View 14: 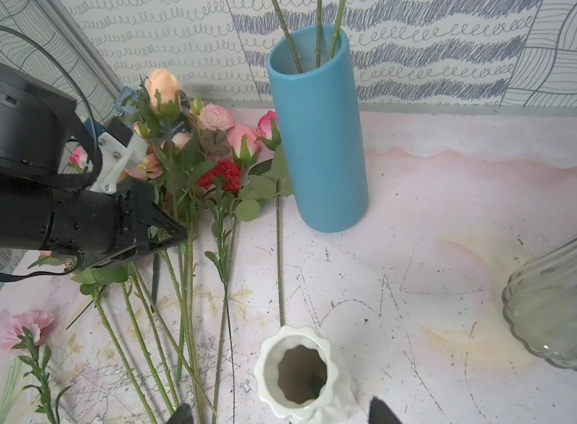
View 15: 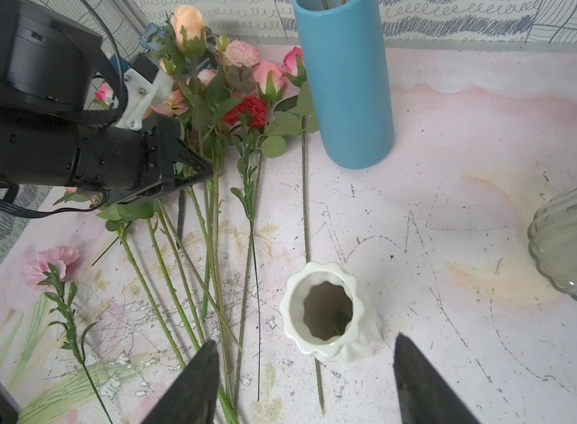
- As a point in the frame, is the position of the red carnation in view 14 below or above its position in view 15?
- below
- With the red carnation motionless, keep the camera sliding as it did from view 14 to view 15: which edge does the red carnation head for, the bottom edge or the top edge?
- the top edge
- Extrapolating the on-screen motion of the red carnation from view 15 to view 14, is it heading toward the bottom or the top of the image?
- the bottom
